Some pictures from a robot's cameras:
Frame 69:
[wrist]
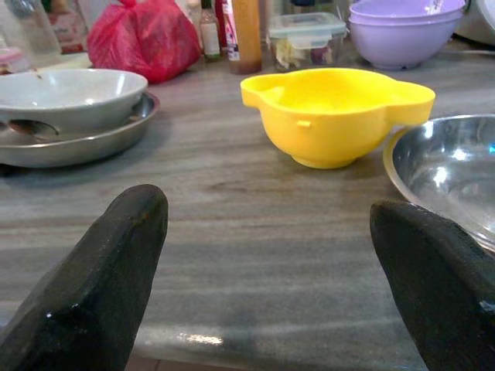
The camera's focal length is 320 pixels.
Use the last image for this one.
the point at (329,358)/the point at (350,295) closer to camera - the point at (329,358)
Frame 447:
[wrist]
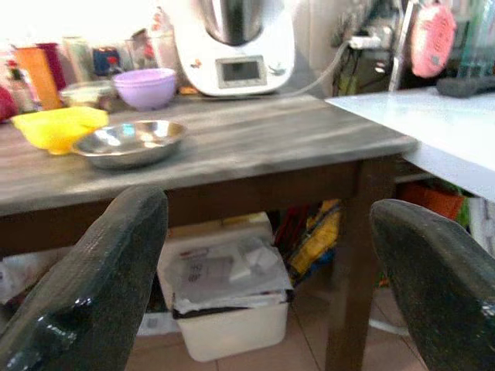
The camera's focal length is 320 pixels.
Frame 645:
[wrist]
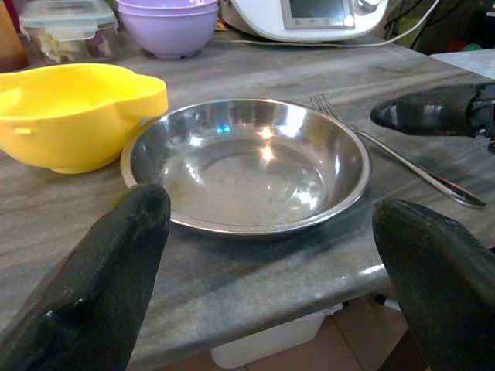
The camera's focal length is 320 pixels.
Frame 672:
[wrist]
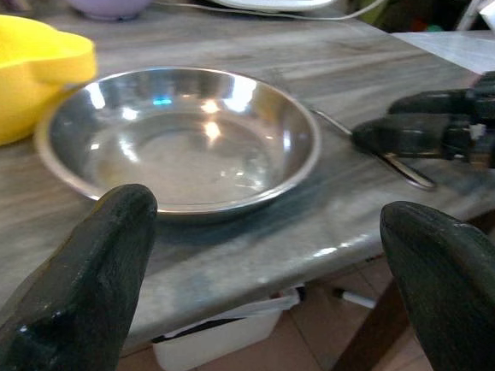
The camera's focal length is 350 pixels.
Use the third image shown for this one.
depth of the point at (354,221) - 199 millimetres
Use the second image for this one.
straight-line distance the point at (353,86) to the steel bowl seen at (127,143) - 727 millimetres
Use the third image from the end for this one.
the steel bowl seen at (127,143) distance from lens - 487 millimetres
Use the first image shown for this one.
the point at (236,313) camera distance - 151 millimetres
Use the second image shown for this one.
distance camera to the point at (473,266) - 63 millimetres
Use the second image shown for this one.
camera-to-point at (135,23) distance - 901 millimetres
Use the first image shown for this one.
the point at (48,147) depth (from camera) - 238 millimetres
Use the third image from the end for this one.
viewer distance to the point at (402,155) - 471 millimetres
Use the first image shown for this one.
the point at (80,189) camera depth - 252 millimetres
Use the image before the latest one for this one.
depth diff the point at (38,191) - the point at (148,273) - 131 millimetres
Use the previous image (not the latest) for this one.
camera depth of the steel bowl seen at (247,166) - 240 millimetres
